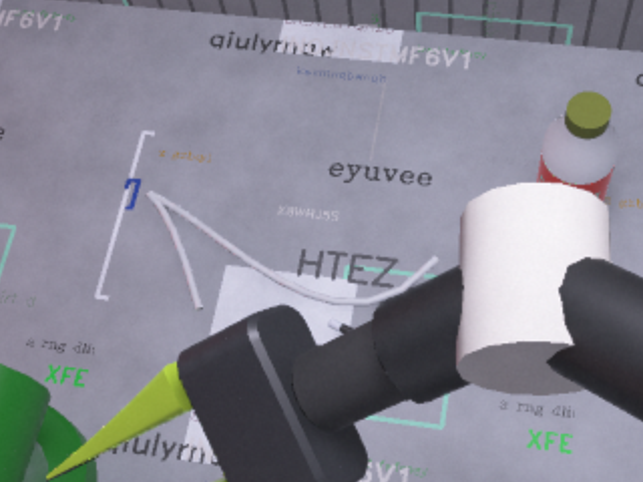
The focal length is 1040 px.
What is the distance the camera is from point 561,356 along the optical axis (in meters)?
0.415

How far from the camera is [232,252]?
2.716 feet

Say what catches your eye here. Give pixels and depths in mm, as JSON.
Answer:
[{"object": "bottle", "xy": [581, 145], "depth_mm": 715}]

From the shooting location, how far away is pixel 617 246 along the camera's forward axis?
80.1 centimetres

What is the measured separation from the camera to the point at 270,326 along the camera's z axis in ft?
1.657

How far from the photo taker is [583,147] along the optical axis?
716mm
